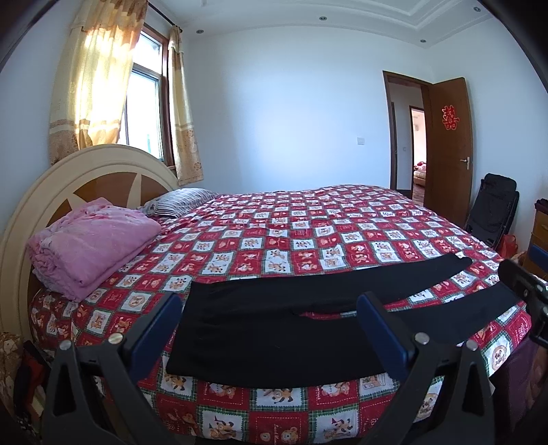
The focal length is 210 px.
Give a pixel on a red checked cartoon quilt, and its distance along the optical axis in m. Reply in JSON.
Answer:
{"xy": [308, 240], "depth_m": 0.793}

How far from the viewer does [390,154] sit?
2.256 metres

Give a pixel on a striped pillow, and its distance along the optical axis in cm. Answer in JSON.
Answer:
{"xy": [178, 205], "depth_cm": 128.9}

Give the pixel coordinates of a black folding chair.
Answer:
(493,209)

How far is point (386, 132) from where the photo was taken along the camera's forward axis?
84.93 inches

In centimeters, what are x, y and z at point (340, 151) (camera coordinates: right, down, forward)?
(89.6, -101.4, 232.3)

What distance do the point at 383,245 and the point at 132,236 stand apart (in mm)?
960

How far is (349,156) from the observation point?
2.333 meters

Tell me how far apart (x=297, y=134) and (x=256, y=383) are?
8.221 feet

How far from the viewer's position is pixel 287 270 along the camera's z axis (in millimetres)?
603

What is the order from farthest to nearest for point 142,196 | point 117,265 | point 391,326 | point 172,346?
1. point 142,196
2. point 117,265
3. point 172,346
4. point 391,326

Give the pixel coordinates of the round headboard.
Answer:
(69, 175)

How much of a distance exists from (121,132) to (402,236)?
1.867 m

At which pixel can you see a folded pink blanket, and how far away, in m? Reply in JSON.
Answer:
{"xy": [89, 243], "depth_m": 0.513}

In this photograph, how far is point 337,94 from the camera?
205.3cm

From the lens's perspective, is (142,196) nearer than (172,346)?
No

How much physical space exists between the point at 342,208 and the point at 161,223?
3.454 ft

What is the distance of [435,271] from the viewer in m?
0.477

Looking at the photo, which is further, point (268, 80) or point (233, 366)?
point (268, 80)

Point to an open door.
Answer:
(449, 144)

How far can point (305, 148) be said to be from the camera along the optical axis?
2354mm

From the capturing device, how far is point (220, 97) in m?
2.158

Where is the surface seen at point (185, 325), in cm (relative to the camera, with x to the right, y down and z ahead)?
(-17.5, 19.6, 39.2)
